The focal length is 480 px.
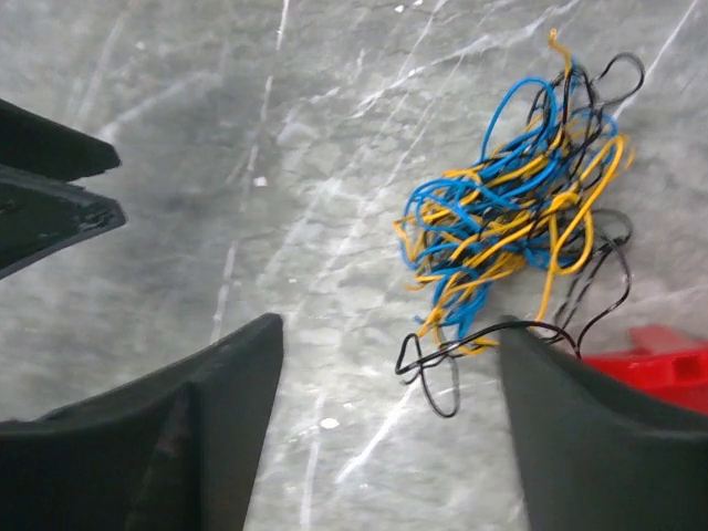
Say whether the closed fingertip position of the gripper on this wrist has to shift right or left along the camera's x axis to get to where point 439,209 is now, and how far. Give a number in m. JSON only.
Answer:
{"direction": "right", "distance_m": 0.031}

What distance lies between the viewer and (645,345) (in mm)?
182

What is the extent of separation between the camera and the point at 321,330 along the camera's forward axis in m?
0.27

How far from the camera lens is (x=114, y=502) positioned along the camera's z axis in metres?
0.07

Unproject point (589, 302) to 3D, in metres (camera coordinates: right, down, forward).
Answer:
(0.111, 0.017, 0.215)

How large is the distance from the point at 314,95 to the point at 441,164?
84 mm

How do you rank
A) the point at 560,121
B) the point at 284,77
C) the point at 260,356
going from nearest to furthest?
the point at 260,356 → the point at 560,121 → the point at 284,77

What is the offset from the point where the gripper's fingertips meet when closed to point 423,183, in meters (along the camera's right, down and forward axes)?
(0.026, -0.061, 0.098)

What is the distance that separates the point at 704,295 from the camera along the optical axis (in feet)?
0.64

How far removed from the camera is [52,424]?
0.230 feet

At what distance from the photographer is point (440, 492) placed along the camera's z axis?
24.4 centimetres

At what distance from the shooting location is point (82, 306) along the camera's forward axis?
0.34 m

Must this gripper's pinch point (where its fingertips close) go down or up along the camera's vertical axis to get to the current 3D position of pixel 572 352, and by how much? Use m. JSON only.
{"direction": "down", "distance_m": 0.023}

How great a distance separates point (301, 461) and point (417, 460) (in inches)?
2.71

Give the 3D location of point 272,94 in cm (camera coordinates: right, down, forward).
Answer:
(-4.6, -9.9, 28.2)

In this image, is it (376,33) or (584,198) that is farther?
(376,33)

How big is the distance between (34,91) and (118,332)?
7.15 inches

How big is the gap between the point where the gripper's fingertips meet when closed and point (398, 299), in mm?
105

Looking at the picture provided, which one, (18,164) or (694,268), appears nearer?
(694,268)

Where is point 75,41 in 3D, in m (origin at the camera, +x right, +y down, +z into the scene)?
(-0.186, -0.151, 0.342)

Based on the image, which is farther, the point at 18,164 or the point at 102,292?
the point at 102,292

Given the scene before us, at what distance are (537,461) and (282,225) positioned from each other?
0.687 feet

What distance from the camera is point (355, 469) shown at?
263 millimetres

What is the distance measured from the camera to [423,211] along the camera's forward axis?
23.9 centimetres

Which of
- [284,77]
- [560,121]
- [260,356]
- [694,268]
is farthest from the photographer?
[284,77]

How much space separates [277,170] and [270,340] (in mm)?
165
